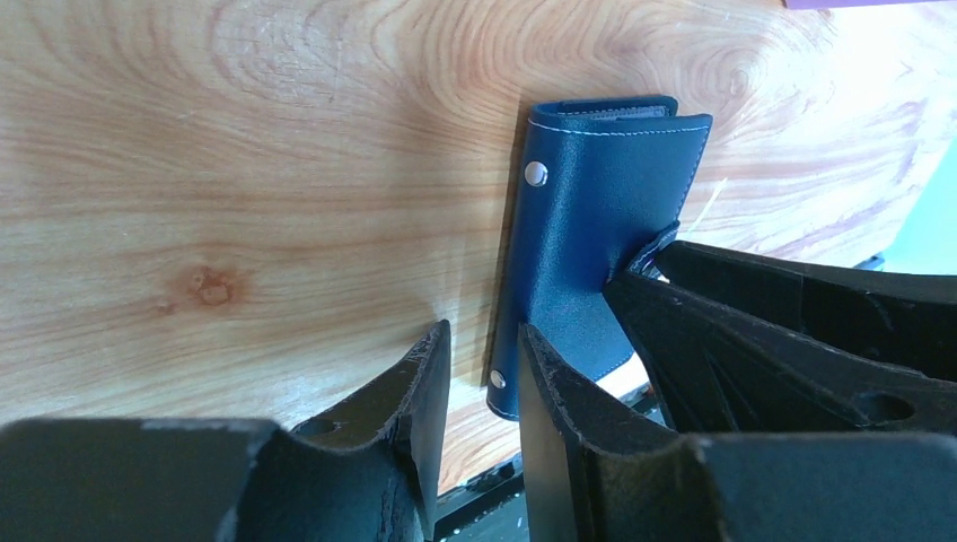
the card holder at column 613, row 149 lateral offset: right: 3.6cm
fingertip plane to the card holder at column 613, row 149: 3.2cm
